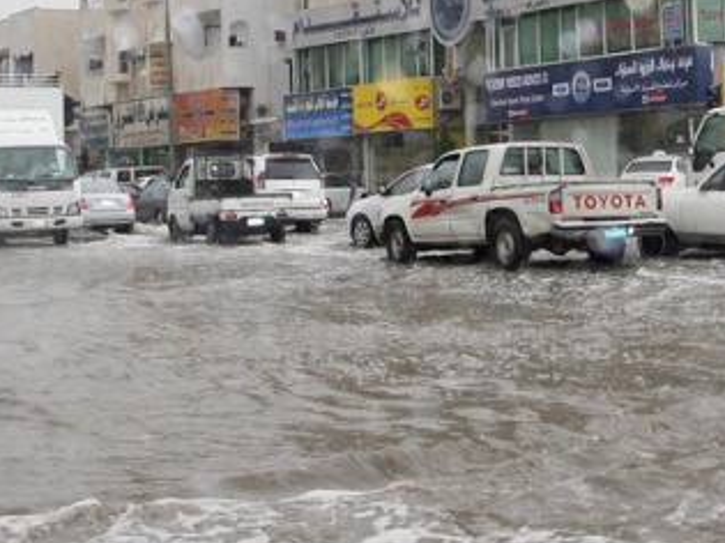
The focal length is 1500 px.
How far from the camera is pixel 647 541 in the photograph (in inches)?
218

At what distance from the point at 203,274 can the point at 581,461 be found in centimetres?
1418

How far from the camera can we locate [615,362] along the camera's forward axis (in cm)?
1036

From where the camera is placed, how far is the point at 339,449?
25.1ft

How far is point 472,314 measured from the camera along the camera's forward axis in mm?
14218

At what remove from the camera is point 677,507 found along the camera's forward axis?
6054mm

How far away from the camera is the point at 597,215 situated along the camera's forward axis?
1887 cm

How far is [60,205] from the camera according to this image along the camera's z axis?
1201 inches

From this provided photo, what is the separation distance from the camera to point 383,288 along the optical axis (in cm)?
1756

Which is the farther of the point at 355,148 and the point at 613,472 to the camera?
the point at 355,148

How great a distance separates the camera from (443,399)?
914cm

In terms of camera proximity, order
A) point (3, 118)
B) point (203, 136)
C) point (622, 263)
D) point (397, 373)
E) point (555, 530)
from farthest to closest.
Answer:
1. point (203, 136)
2. point (3, 118)
3. point (622, 263)
4. point (397, 373)
5. point (555, 530)

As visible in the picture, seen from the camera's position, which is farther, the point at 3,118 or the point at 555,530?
the point at 3,118

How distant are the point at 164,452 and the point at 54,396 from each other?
2.25 metres

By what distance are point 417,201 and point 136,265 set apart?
466 centimetres

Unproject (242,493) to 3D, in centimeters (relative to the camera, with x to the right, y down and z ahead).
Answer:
(-52, 98, 676)

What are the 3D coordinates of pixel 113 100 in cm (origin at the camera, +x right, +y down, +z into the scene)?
(-1106, -772, 6855)

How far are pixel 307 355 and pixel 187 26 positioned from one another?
169ft

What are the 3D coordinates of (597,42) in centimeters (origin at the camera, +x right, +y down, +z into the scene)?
(657, -643, 4145)

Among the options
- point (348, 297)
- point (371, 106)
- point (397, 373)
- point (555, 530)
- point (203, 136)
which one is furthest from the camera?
point (203, 136)

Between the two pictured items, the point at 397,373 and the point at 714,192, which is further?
the point at 714,192

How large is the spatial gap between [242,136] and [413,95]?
13136mm

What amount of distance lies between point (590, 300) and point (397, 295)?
2.43 meters
